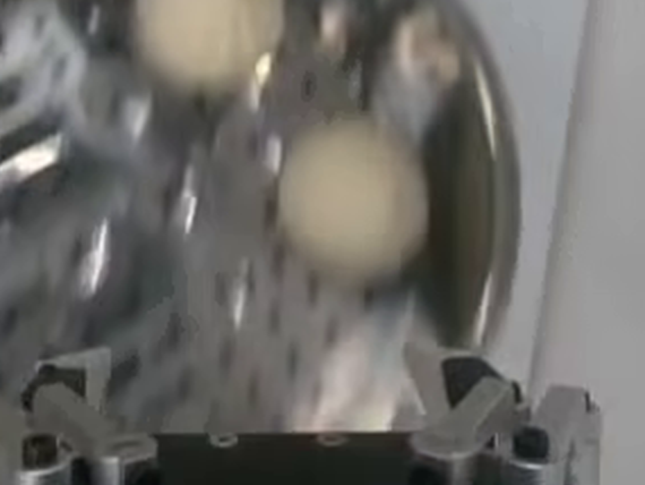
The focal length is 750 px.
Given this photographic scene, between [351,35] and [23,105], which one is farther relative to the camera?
[351,35]

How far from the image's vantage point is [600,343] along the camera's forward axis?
0.611 m

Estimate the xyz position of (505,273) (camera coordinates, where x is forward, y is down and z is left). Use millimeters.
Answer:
(342, 13, -79)

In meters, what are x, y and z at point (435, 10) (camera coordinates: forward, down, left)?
(0.346, -0.107, -0.051)

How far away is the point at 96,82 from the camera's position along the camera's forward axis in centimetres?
35.0

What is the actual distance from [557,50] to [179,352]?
414 mm

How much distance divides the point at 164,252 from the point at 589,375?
383 millimetres

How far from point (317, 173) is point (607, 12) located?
383mm

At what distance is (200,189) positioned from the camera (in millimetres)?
368

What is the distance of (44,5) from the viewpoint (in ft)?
1.122

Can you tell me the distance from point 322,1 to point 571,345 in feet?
1.165

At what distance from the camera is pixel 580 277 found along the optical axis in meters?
0.608

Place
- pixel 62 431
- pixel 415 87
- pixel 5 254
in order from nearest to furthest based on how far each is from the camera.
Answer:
pixel 62 431
pixel 5 254
pixel 415 87

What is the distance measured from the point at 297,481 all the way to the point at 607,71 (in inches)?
21.78

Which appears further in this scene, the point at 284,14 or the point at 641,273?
the point at 641,273

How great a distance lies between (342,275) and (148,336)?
10.3 centimetres

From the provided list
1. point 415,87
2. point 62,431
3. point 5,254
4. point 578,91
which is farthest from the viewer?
point 578,91

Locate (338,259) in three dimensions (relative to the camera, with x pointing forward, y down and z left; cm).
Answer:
(37.7, 0.8, -0.7)

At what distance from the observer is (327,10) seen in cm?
37.8

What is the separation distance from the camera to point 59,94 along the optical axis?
1.129ft

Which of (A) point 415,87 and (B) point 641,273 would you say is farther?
(B) point 641,273

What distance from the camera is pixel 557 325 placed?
600 millimetres

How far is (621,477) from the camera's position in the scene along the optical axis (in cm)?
61.1
